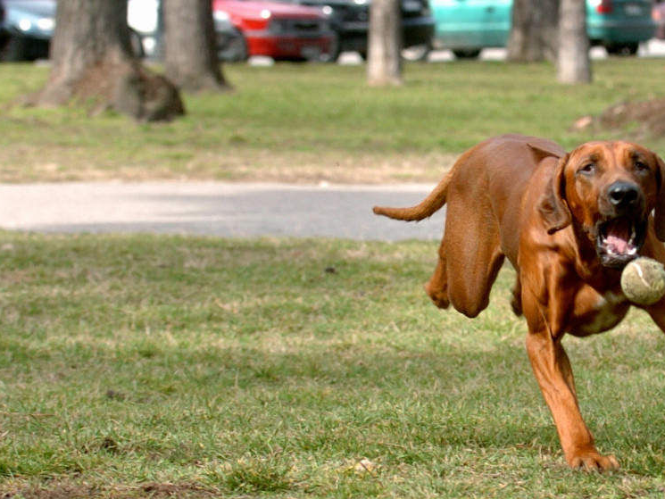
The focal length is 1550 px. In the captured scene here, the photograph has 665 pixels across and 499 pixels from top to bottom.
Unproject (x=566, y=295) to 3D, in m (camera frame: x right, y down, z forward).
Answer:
(0.58, 0.11, 3.86)

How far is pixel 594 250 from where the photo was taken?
3727 mm

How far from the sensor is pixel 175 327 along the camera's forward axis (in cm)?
612

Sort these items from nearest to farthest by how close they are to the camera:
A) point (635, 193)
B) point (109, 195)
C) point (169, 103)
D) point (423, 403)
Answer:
point (635, 193) → point (423, 403) → point (109, 195) → point (169, 103)

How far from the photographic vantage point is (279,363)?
5.52 metres

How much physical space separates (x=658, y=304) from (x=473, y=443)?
2.36 feet

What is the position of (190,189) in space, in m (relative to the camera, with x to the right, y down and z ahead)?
(-0.94, -0.40, 10.29)

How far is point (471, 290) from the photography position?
4562 millimetres

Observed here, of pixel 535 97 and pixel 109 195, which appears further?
pixel 535 97

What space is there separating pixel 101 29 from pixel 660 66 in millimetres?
13017

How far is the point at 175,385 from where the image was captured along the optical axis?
5211 millimetres

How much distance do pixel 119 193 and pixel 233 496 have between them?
261 inches

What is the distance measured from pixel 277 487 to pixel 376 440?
1.80 ft

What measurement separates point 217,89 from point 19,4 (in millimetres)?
9242

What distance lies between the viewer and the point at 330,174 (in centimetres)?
1102

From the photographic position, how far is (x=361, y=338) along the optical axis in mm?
5929

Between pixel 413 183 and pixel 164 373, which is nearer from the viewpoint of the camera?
pixel 164 373

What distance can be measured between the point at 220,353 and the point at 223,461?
5.63 feet

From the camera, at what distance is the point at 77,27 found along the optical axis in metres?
14.6

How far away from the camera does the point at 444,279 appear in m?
5.00

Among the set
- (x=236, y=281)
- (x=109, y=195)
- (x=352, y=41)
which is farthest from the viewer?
(x=352, y=41)

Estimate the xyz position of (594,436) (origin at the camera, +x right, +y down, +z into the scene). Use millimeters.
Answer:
(724, 515, 4323)

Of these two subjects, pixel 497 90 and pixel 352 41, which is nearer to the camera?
pixel 497 90
